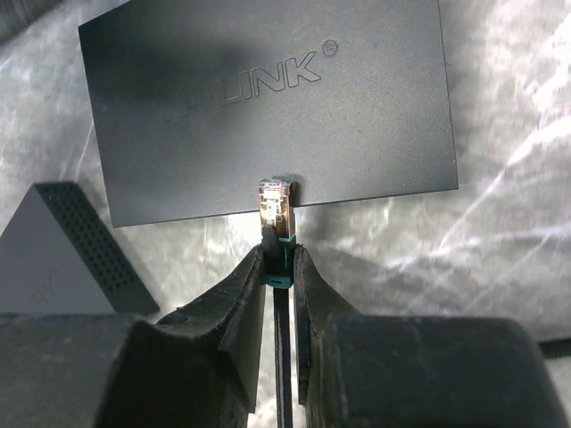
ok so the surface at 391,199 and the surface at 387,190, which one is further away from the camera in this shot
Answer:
That would be the surface at 391,199.
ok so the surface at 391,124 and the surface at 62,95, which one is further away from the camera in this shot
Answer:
That would be the surface at 62,95.
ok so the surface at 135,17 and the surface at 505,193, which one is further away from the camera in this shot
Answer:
That would be the surface at 135,17.
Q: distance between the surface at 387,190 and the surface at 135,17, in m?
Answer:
It comes to 0.131 meters.
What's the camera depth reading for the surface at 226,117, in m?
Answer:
Somewhere near 0.140 meters.
